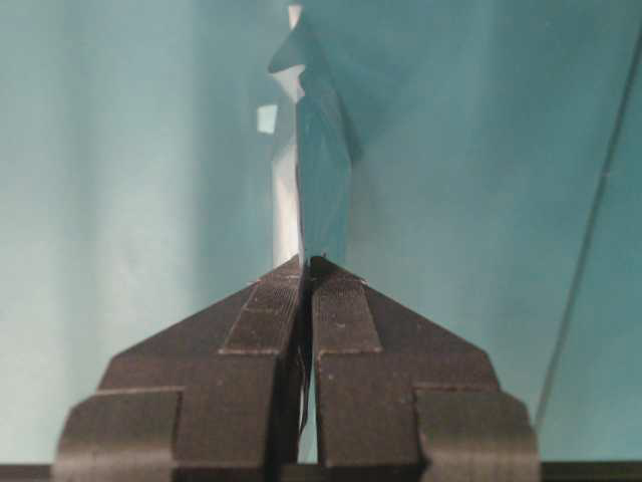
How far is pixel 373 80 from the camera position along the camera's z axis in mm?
284

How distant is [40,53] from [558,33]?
0.722ft

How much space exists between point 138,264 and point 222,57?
4.39 inches

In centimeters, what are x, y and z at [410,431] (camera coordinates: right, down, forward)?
(1.1, 2.1, 7.7)

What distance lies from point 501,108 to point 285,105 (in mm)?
96

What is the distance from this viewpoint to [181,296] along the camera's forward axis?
0.334m

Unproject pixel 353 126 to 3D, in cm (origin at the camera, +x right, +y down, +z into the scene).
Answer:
(1.6, -5.6, 29.2)

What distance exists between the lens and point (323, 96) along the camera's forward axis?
0.923 feet

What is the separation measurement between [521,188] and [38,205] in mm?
229

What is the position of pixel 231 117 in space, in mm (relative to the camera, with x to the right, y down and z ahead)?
(-38, -59, 291)

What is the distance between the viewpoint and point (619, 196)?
1.014 feet

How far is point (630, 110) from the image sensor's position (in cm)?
29.0

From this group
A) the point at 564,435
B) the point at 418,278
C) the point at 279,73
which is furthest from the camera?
the point at 564,435

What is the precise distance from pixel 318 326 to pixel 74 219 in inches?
9.44

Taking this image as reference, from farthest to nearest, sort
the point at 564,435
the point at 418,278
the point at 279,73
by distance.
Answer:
the point at 564,435
the point at 418,278
the point at 279,73

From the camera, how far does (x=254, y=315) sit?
0.356ft

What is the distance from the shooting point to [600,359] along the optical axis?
0.353m

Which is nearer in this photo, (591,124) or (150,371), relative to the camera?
(150,371)

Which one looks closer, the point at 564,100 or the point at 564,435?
the point at 564,100

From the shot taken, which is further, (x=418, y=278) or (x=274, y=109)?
(x=418, y=278)

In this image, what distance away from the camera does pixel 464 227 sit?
31.6cm

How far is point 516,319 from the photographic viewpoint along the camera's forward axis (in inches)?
13.42

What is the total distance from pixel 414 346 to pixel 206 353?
29 millimetres
